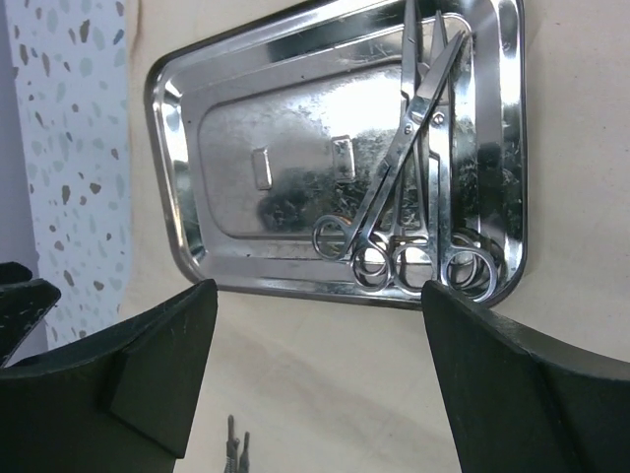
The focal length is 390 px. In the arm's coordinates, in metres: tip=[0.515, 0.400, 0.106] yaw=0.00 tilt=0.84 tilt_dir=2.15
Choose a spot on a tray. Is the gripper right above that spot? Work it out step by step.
Tray: pixel (272, 115)
Going straight down, the gripper lands at: (393, 250)
Gap right in the picture ~ -0.080 m
Gap up in the picture ~ 0.075 m
Picture right, in the arm's axes = (cos(yaw), sin(yaw)) = (cos(0.00), sin(0.00)) = (1.000, 0.000)
Picture up, in the arm's axes = (-sin(yaw), cos(yaw)) = (0.000, 1.000)
Move = gap right * picture right + gap up * picture up = -0.080 * (1.000, 0.000) + 0.075 * (0.000, 1.000) = (-0.080, 0.075) m
Goal = tip + move = (0.515, 0.400) + (-0.080, 0.075) = (0.435, 0.475) m
Distance to move = sqrt((-0.080)**2 + 0.075**2) = 0.110 m
Lined up (within 0.02 m)? 0.110 >= 0.02, so no
